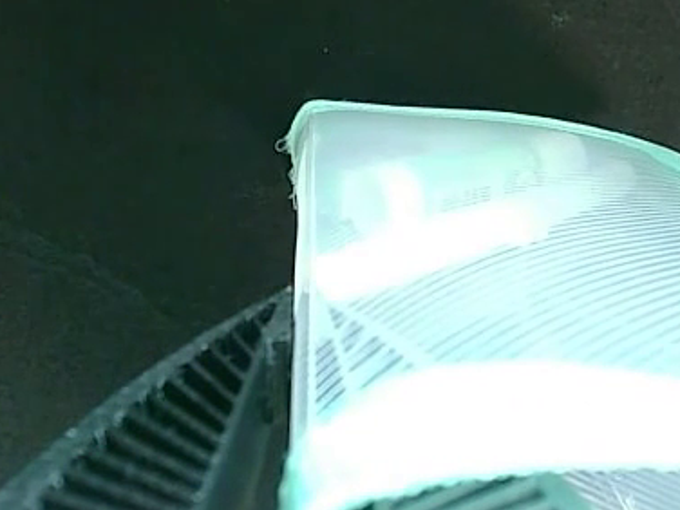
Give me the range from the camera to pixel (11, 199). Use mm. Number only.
205
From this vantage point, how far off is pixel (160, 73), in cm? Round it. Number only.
20
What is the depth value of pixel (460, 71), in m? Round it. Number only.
0.20
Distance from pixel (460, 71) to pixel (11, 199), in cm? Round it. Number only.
12
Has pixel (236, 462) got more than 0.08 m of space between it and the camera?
yes
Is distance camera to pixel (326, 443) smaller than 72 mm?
no
